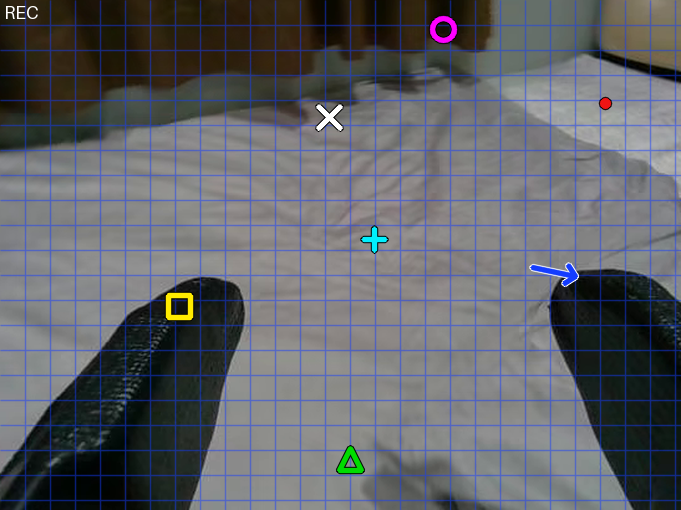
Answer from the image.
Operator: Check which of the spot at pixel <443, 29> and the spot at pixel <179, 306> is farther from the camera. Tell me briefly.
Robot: That's the spot at pixel <443, 29>.
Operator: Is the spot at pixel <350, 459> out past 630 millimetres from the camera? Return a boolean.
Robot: False
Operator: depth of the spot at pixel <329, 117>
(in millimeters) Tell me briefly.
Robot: The spot at pixel <329, 117> sits about 931 millimetres away.
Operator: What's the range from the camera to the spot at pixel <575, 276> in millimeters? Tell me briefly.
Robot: That's 95 millimetres.
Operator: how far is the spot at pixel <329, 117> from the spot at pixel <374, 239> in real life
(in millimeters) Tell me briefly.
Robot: Around 395 millimetres.
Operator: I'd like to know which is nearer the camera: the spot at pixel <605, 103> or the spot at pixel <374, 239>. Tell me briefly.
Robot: The spot at pixel <374, 239> is nearer the lens.
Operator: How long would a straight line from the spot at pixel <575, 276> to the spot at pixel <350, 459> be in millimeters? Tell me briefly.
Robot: Looks like 316 millimetres.
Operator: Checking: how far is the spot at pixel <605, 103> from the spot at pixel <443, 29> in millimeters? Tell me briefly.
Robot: roughly 352 millimetres
